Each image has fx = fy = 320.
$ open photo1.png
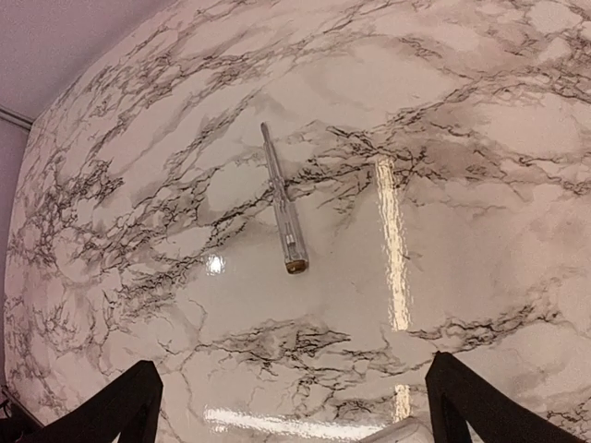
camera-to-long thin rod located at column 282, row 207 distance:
234 mm.
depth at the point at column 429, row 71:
212 mm.
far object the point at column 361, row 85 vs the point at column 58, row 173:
The point at column 58, row 173.
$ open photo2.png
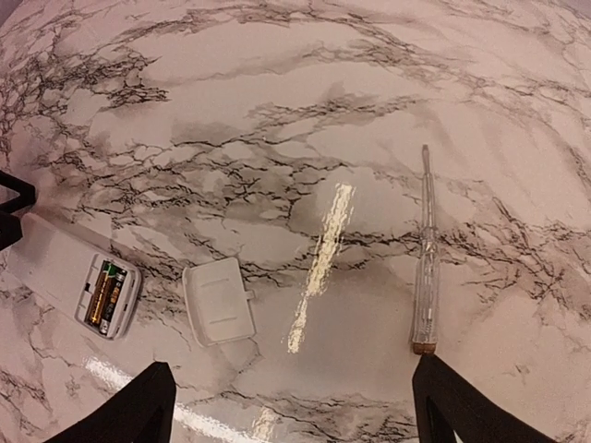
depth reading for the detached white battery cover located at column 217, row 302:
182 mm.
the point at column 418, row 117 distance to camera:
206 mm.
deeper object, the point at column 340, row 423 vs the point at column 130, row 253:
The point at column 130, row 253.
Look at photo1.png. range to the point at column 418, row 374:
174 mm.
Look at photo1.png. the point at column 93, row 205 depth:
374 mm.
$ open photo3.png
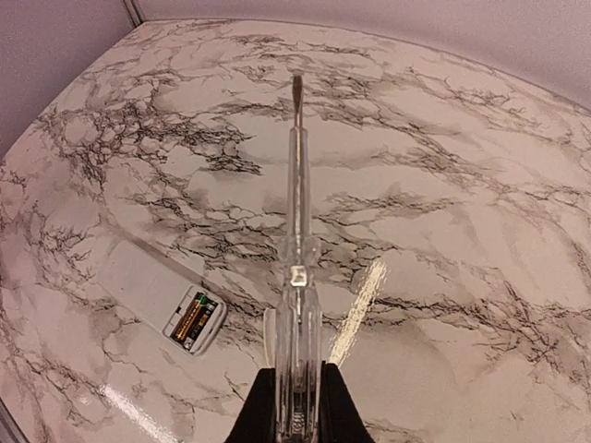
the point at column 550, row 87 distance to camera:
353 mm.
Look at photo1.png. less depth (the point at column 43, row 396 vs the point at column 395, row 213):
The point at column 395, row 213.
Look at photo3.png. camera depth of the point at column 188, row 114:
390 mm.
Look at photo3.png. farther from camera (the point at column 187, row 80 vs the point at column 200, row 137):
The point at column 187, row 80.
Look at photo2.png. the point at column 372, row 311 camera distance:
174 mm.
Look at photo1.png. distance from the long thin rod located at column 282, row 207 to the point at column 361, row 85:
118 mm.
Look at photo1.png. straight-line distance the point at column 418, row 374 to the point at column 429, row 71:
217 mm.
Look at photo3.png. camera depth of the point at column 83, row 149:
396 mm.
